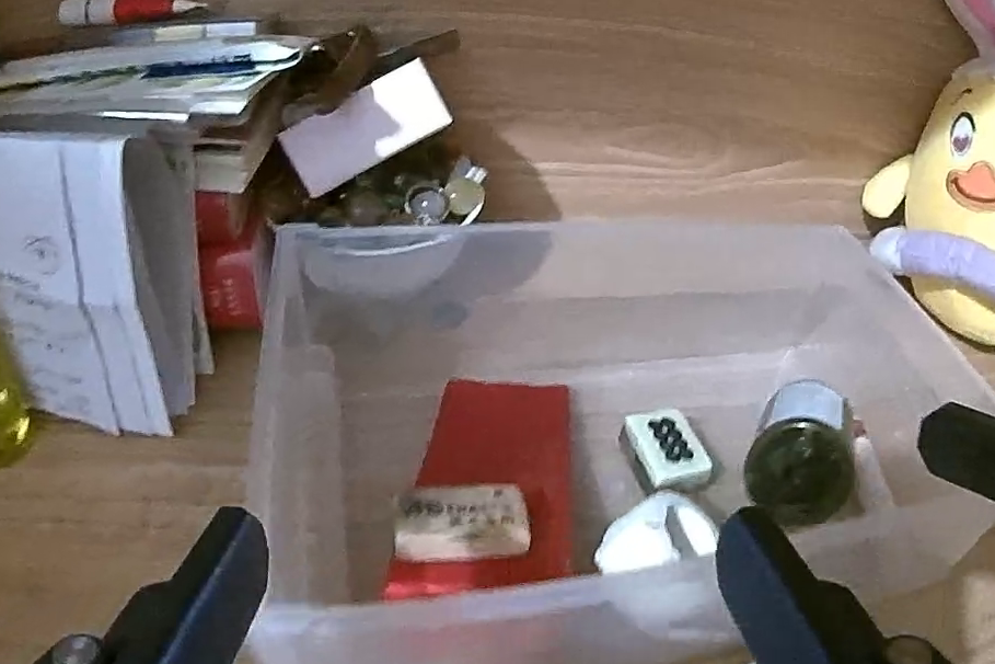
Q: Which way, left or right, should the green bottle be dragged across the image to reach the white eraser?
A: Left
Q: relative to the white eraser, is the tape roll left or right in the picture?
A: Right
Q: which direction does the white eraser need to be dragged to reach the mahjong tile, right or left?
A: Right
